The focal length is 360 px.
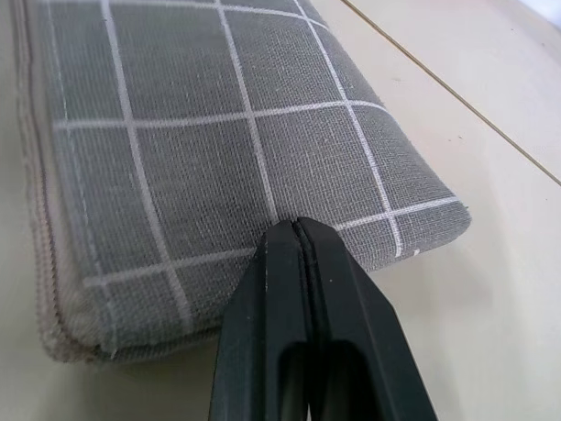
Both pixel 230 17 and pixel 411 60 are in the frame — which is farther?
pixel 411 60

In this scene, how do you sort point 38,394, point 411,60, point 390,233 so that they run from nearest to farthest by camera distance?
point 38,394 → point 390,233 → point 411,60

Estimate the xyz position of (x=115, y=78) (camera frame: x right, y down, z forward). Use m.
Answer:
(-0.044, -0.035, 0.096)

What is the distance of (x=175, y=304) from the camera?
0.257 ft

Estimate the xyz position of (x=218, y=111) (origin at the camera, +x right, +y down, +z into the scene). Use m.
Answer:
(-0.017, -0.028, 0.102)

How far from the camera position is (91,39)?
99 mm

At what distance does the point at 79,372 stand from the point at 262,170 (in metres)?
0.064

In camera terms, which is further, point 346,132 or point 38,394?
point 346,132

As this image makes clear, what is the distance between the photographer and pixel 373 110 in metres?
0.125

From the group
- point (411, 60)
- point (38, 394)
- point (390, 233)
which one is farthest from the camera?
point (411, 60)

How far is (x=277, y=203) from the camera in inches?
3.82

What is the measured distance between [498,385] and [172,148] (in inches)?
4.87

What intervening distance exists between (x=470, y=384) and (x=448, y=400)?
1.0cm

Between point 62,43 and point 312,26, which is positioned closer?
point 62,43

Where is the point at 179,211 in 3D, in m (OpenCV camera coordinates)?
(-0.024, 0.000, 0.087)

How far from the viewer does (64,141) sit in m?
0.086

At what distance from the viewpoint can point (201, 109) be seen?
0.101m

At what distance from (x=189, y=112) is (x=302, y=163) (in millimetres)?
34

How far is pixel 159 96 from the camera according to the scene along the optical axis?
9.8 centimetres

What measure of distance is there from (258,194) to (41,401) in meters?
0.066

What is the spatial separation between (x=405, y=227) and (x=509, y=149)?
0.149 metres

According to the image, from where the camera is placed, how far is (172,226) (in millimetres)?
85

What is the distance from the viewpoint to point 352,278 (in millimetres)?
67
